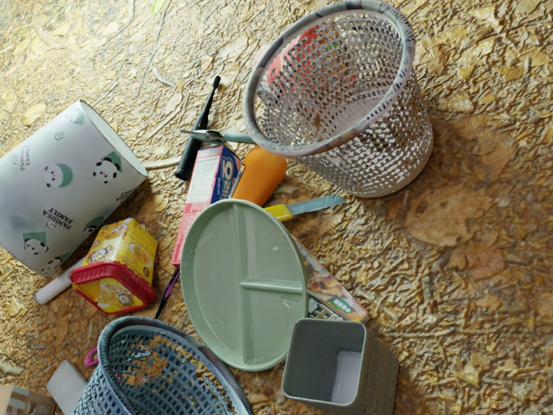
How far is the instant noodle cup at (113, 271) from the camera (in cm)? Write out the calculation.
Edges: (118, 221), (118, 314)
Real size across the view ≈ 15.1 cm
Size in pixels = 314 - 221 = 93 px
Focal length ≈ 640 px
Depth = focal length × real size / size in pixels = 640 × 15.1 / 93 = 103.9 cm
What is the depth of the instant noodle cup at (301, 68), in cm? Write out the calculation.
Edges: (261, 77), (357, 76)
Real size across the view ≈ 14.6 cm
Size in pixels = √((357 - 261)² + (77 - 76)²) = 96 px
Depth = focal length × real size / size in pixels = 640 × 14.6 / 96 = 97.3 cm
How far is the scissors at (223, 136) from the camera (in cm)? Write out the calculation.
Edges: (181, 132), (249, 135)
Real size across the view ≈ 11.1 cm
Size in pixels = √((249 - 181)² + (135 - 132)²) = 68 px
Depth = focal length × real size / size in pixels = 640 × 11.1 / 68 = 104.5 cm
